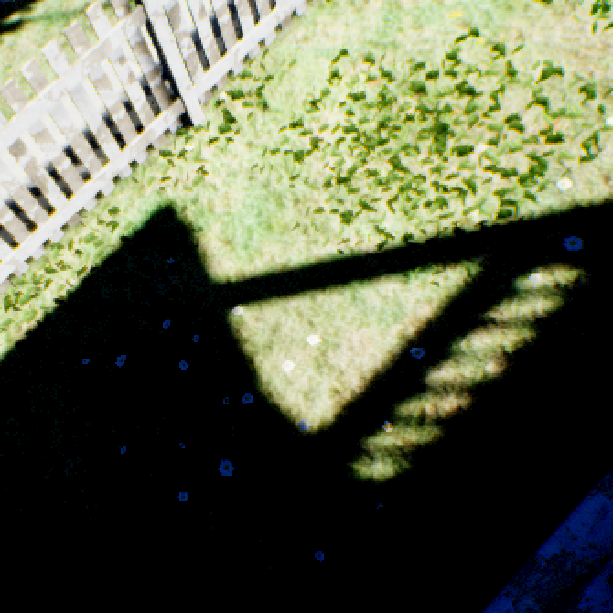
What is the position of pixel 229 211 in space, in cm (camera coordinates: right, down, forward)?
(-61, -72, 451)

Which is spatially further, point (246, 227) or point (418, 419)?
point (246, 227)

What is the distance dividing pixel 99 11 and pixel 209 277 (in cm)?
191

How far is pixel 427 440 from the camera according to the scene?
3.42 meters

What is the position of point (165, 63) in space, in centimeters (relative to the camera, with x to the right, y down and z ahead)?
(-109, -183, 448)

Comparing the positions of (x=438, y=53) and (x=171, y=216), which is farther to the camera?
(x=438, y=53)

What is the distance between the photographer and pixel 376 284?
13.1ft

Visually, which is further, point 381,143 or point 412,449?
point 381,143

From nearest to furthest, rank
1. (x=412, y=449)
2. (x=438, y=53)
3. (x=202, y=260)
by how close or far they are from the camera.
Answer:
(x=412, y=449) < (x=202, y=260) < (x=438, y=53)

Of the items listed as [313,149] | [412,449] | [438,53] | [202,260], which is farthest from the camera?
[438,53]

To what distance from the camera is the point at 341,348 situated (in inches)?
149

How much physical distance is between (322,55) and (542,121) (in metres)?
1.84

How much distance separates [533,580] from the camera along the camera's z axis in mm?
2048

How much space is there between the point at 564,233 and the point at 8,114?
4.93 metres

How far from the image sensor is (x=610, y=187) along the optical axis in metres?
4.08

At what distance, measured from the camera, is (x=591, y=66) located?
181 inches

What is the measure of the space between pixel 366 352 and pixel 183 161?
232cm

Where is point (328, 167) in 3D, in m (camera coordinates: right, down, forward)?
(0.12, -1.02, 4.56)

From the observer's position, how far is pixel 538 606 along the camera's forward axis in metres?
2.01

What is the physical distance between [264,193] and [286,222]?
35cm

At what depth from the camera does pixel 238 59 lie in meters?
5.05

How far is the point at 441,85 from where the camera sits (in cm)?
477

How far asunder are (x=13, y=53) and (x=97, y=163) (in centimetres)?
259
